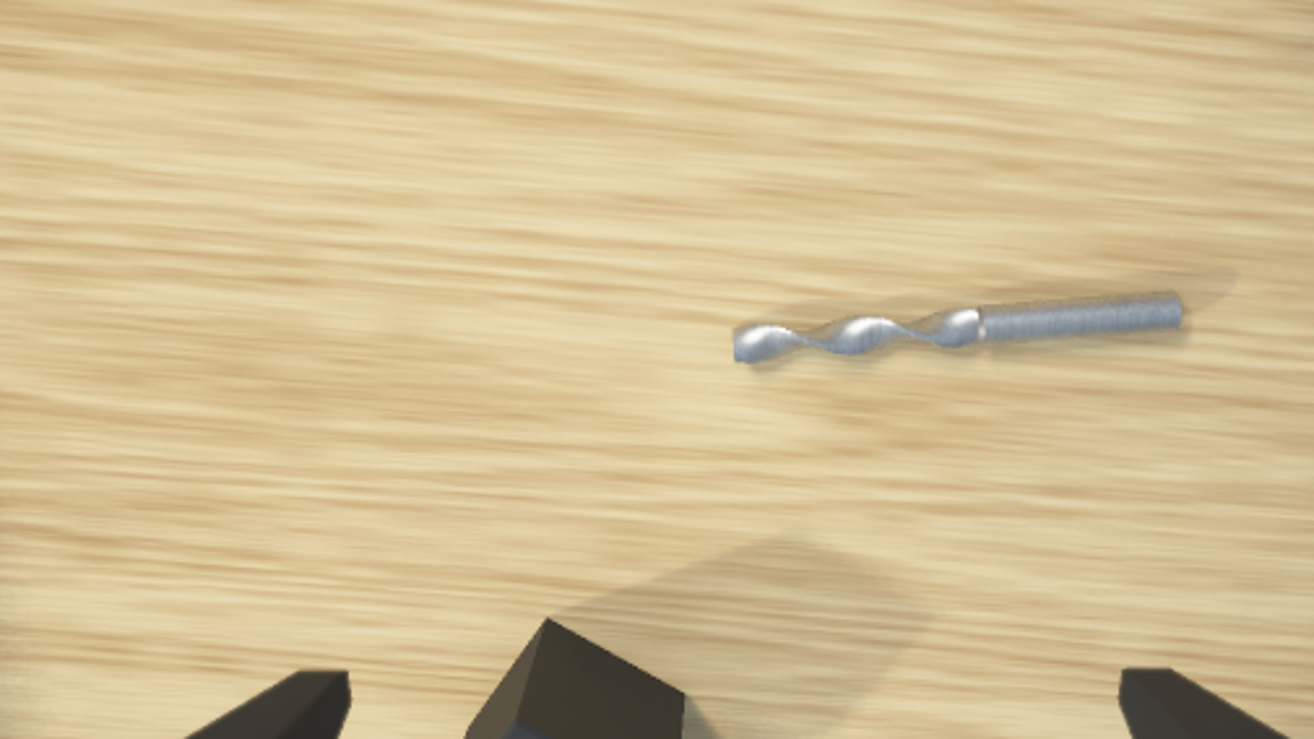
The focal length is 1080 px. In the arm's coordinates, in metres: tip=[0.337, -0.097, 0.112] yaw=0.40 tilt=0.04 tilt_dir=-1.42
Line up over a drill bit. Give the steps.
Drill bit: at (971, 326)
Going straight down, the gripper lands at: (738, 413)
Error right in the image ≈ 0.042 m
Error up in the image ≈ 0.019 m
Image right, in the arm's axes = (cos(yaw), sin(yaw)) = (cos(0.40), sin(0.40)) = (0.921, 0.389)
Image up, in the arm's axes = (-sin(yaw), cos(yaw)) = (-0.389, 0.921)
Move = error right × image right + error up × image up = 0.042 × (0.921, 0.389) + 0.019 × (-0.389, 0.921) = (0.031, 0.034) m
Goal = tip + move = (0.337, -0.097) + (0.031, 0.034) = (0.368, -0.063) m
Length of the move = √(0.031² + 0.034²) = 0.046 m
Lined up to begin with (within 0.02 m)? 0.046 ≥ 0.02, so no
